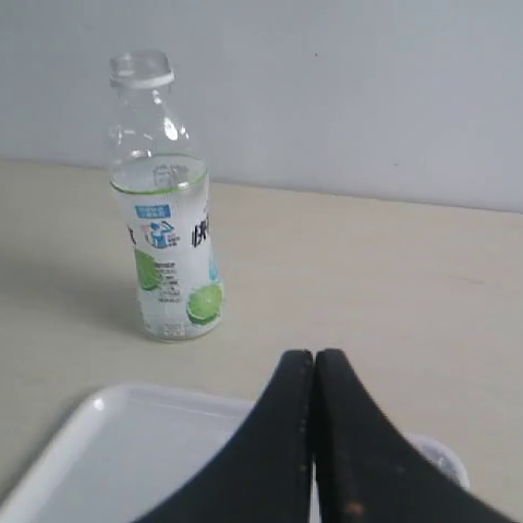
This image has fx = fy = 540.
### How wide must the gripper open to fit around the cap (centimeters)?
3.5 cm

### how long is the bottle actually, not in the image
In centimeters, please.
20.4 cm

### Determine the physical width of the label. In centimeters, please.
5.2 cm

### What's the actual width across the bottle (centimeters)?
5.9 cm

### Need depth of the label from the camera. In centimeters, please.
38.6 cm

